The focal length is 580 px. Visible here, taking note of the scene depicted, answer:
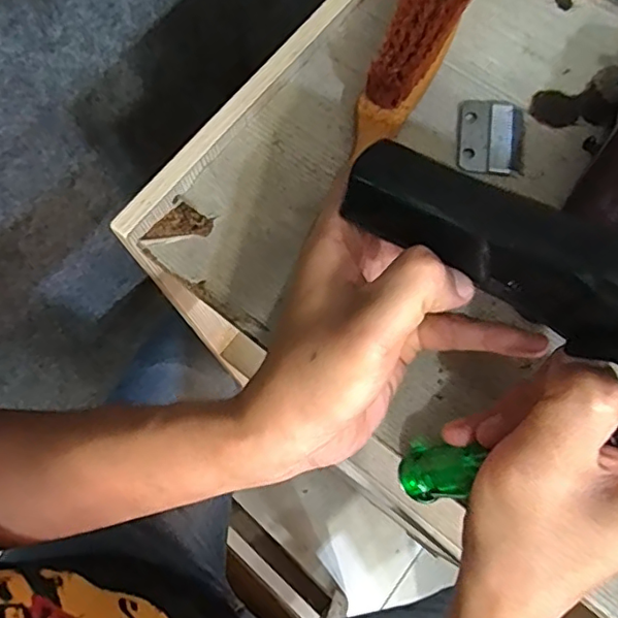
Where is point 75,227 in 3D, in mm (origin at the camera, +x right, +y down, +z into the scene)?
(-269, -94, 672)

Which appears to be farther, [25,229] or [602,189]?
[25,229]

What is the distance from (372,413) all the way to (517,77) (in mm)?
226

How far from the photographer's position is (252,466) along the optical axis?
25.4 centimetres

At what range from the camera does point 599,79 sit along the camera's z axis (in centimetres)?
35.0

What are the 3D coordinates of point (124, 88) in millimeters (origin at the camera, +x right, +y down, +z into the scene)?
(-193, -230, 610)

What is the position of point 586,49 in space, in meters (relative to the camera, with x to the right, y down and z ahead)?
(0.168, -0.158, 0.357)

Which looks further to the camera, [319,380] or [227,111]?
[227,111]

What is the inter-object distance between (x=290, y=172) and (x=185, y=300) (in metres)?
0.144

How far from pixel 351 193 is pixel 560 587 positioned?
17.3 centimetres

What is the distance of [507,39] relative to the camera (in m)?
0.361

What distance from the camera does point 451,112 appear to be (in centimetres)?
34.7

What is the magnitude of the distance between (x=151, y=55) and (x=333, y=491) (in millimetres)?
841

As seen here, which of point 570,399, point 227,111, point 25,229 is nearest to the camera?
point 570,399

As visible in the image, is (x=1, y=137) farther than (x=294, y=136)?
Yes

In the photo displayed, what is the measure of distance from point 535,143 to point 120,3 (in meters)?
0.407

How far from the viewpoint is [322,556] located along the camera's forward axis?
1.116 meters

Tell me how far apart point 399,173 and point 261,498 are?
39.08 inches

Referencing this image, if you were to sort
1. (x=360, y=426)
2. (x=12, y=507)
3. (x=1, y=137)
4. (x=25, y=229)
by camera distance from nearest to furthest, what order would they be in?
1. (x=360, y=426)
2. (x=12, y=507)
3. (x=1, y=137)
4. (x=25, y=229)

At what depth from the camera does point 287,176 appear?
342 mm

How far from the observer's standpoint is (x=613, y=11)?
0.363 m

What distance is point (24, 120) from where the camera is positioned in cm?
51.9

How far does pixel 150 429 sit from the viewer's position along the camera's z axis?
0.905ft
